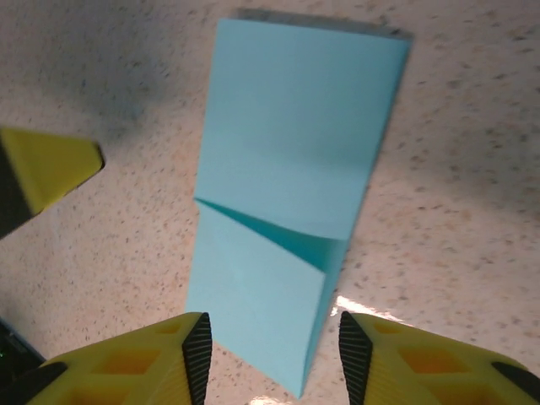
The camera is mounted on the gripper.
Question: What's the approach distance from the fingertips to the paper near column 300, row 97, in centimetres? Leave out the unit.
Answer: 10.1

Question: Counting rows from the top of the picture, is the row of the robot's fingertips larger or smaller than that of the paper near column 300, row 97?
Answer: larger

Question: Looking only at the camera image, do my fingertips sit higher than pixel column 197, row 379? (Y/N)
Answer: Y

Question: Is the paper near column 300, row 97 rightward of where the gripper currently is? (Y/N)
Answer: Y

